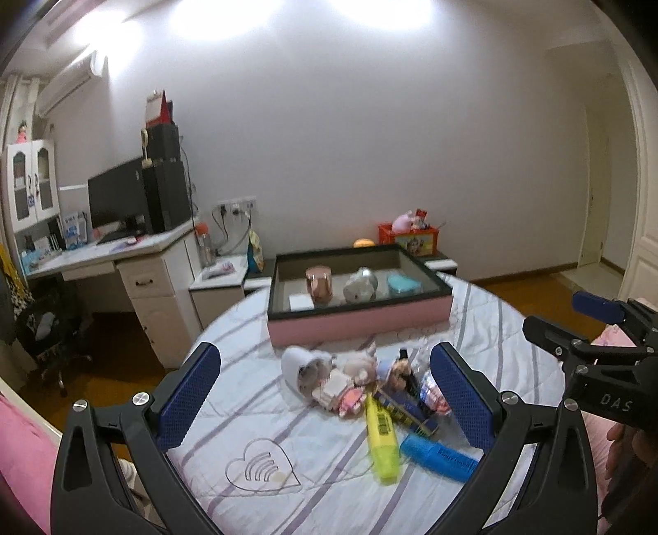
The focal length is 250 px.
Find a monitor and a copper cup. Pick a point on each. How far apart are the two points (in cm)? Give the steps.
Monitor: pixel (122, 197), depth: about 113.4 cm
Copper cup: pixel (318, 284), depth: about 43.2 cm
Gap across the image: about 129.0 cm
Depth gap = 113.4 - 43.2 = 70.2 cm
Total distance = sqrt(gap across the image^2 + depth gap^2) = sqrt(129.0^2 + 70.2^2) = 146.9 cm
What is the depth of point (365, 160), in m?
1.381
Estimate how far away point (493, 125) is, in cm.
131.6
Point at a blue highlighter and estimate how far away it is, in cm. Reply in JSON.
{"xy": [438, 457], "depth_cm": 16.0}
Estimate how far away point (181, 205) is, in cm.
122.1
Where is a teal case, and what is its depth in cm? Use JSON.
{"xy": [402, 284], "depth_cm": 42.2}
